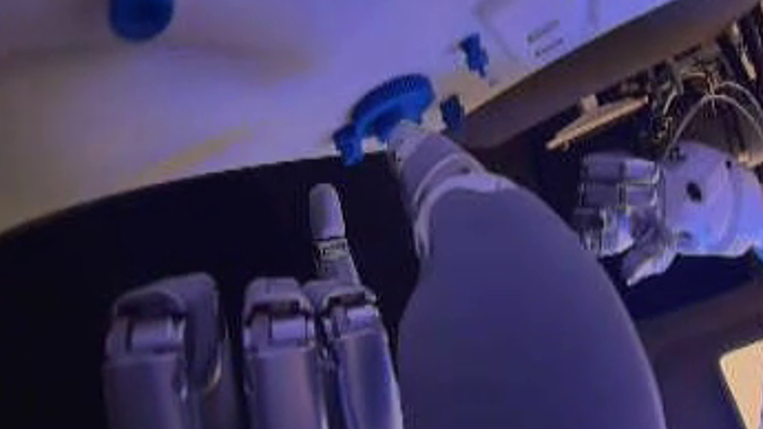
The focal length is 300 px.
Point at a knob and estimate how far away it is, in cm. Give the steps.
Position in the image: (383, 118)
Edge pixels: (336, 143), (430, 83)
Size in pixels = √((430 − 336)² + (143 − 83)²) = 112 px
True size ≈ 7.4 cm
Depth = focal length × true size / size in pixels = 300 × 7.4 / 112 = 19.8 cm
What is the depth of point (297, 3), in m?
0.08
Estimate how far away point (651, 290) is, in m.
2.10
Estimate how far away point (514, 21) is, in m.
0.14
